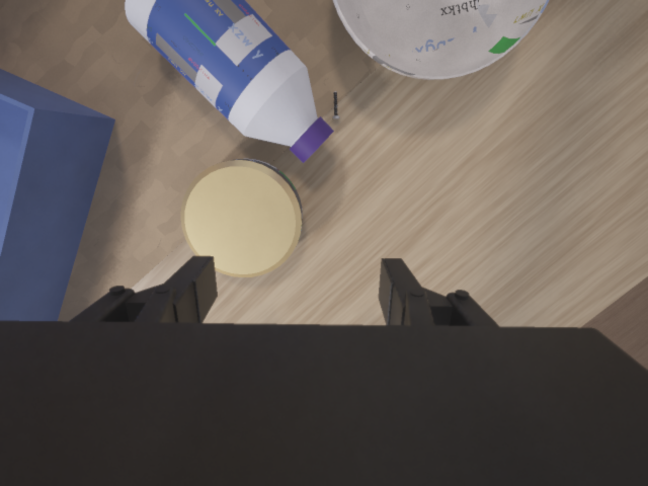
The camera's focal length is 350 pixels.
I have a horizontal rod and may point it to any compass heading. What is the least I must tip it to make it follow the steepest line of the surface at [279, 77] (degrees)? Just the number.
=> 24
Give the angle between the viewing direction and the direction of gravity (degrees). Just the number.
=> 15
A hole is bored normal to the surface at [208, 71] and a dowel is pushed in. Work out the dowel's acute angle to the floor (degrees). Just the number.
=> 59
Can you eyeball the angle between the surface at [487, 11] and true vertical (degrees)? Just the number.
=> 40
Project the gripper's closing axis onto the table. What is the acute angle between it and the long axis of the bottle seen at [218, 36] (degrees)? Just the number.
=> 44
